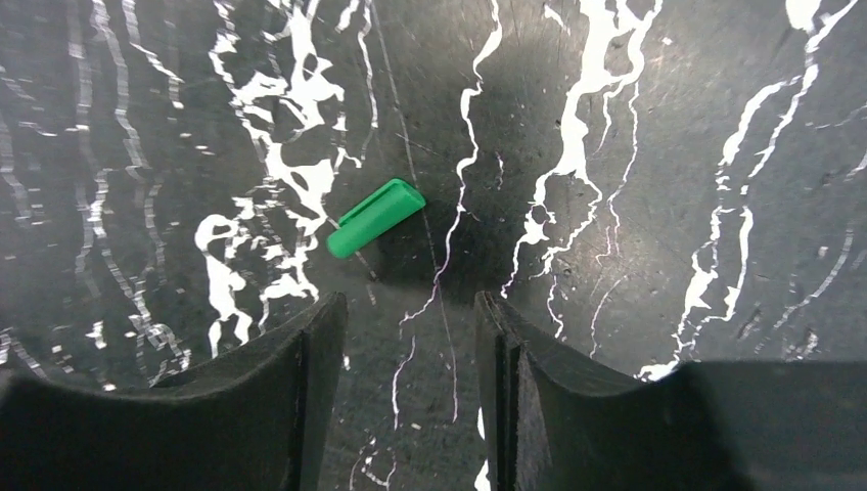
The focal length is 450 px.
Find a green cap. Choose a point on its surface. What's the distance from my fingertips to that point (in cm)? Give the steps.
Where the fingertips would meet: at (409, 301), depth ≈ 14.9 cm
Green cap: at (396, 202), depth ≈ 16.3 cm
Forward = object depth - fingertip depth = 16.3 - 14.9 = 1.4 cm
Right of the fingertips ≈ -0.6 cm
Down from the fingertips ≈ -3.5 cm
Total distance = √(forward² + right² + down²) = √(1.4² + (-0.6)² + (-3.5)²) = 3.8 cm
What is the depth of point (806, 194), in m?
0.147
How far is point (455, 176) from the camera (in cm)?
16.5
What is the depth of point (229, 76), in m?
0.165
